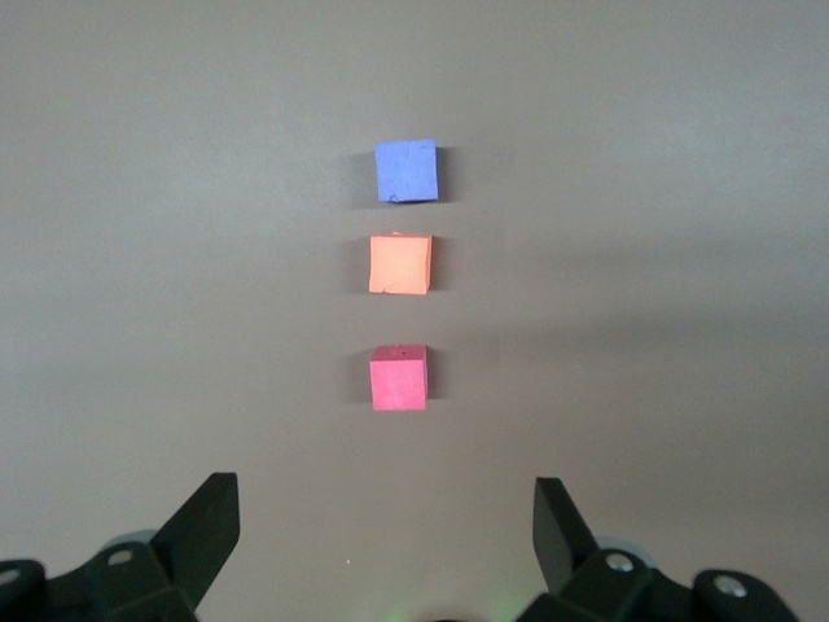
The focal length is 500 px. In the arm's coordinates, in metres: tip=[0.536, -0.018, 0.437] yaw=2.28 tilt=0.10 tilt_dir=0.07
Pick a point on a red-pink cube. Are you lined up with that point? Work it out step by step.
Red-pink cube: at (398, 366)
Going straight down, the gripper lands at: (432, 305)
Offset right in the picture ≈ -0.037 m
Offset up in the picture ≈ -0.058 m
Picture right, in the arm's axes = (cos(yaw), sin(yaw)) = (cos(2.28), sin(2.28)) = (-0.651, 0.759)
Picture up, in the arm's axes = (-sin(yaw), cos(yaw)) = (-0.759, -0.651)
Move = offset right · picture right + offset up · picture up = -0.037 · (-0.651, 0.759) + (-0.058) · (-0.759, -0.651) = (0.068, 0.010) m
Goal = tip + move = (0.536, -0.018) + (0.068, 0.010) = (0.604, -0.008) m
Length of the move = √(0.068² + 0.010²) = 0.069 m
Lined up (within 0.02 m)? 0.069 ≥ 0.02, so no
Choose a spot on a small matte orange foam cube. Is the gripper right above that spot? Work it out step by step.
Small matte orange foam cube: at (402, 258)
Going straight down, the gripper lands at: (432, 305)
Offset right in the picture ≈ -0.029 m
Offset up in the picture ≈ 0.061 m
Picture right, in the arm's axes = (cos(yaw), sin(yaw)) = (cos(2.28), sin(2.28)) = (-0.651, 0.759)
Picture up, in the arm's axes = (-sin(yaw), cos(yaw)) = (-0.759, -0.651)
Move = offset right · picture right + offset up · picture up = -0.029 · (-0.651, 0.759) + 0.061 · (-0.759, -0.651) = (-0.027, -0.062) m
Goal = tip + move = (0.536, -0.018) + (-0.027, -0.062) = (0.509, -0.080) m
Length of the move = √((-0.027)² + (-0.062)²) = 0.068 m
Lined up (within 0.02 m)? 0.068 ≥ 0.02, so no
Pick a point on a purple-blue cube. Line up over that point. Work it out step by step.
Purple-blue cube: at (407, 162)
Going straight down, the gripper lands at: (432, 305)
Offset right in the picture ≈ -0.021 m
Offset up in the picture ≈ 0.158 m
Picture right, in the arm's axes = (cos(yaw), sin(yaw)) = (cos(2.28), sin(2.28)) = (-0.651, 0.759)
Picture up, in the arm's axes = (-sin(yaw), cos(yaw)) = (-0.759, -0.651)
Move = offset right · picture right + offset up · picture up = -0.021 · (-0.651, 0.759) + 0.158 · (-0.759, -0.651) = (-0.106, -0.119) m
Goal = tip + move = (0.536, -0.018) + (-0.106, -0.119) = (0.430, -0.137) m
Length of the move = √((-0.106)² + (-0.119)²) = 0.159 m
Lined up before moving (within 0.02 m)? 0.159 ≥ 0.02, so no
